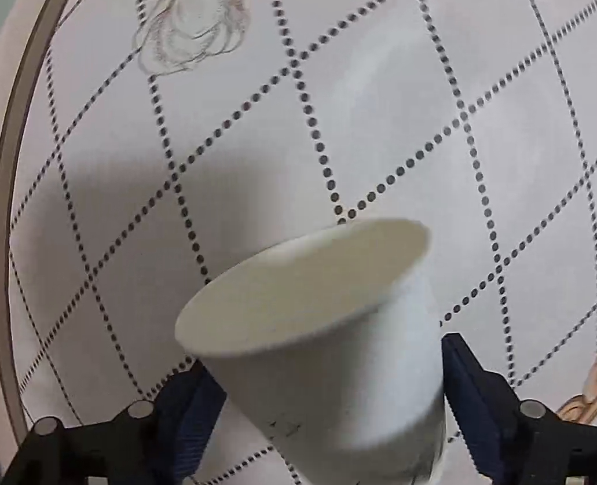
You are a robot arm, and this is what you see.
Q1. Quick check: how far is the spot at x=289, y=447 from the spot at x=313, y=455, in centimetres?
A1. They're about 0.6 cm apart.

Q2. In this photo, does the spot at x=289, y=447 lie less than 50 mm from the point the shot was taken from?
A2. Nope

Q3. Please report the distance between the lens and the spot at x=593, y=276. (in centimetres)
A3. I'd say 12.0 cm.

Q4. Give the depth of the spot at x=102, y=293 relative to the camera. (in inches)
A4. Looks like 5.4 in.

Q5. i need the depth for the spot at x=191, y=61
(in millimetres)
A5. 120 mm or so.

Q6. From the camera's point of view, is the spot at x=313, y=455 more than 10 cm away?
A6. Nope

